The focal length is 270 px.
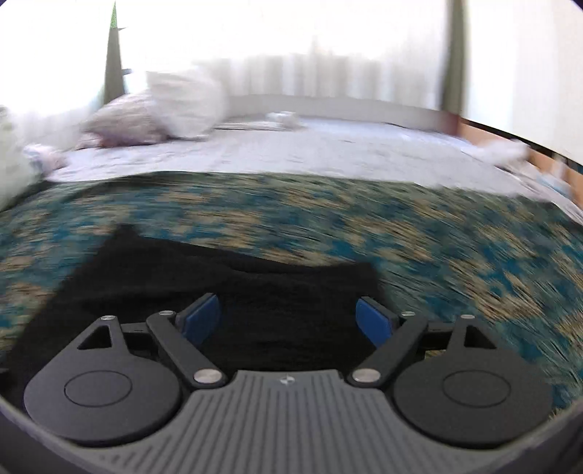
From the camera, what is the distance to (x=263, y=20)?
1.28 metres

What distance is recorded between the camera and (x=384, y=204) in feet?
1.53

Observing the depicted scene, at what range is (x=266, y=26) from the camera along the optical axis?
4.268 feet

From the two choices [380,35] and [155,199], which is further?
[380,35]

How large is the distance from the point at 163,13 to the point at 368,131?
1.56 metres

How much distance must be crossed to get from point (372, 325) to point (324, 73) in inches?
65.25

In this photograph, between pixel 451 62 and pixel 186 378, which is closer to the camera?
pixel 186 378

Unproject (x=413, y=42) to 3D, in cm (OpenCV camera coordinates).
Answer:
(78.3, -118.7, 126.8)

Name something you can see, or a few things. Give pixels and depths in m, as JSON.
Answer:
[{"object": "pants", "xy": [255, 292], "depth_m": 0.216}]

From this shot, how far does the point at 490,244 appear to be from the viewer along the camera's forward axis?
1.103ft

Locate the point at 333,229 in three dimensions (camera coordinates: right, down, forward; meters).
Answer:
(0.063, -0.003, 0.375)

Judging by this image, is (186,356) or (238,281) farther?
(238,281)

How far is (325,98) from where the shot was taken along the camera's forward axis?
1.50 m

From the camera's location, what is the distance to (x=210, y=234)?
0.35 meters

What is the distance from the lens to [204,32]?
132.3 centimetres

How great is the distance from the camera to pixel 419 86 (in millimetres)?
1403

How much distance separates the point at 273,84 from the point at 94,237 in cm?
146.6

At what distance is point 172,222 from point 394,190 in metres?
0.42
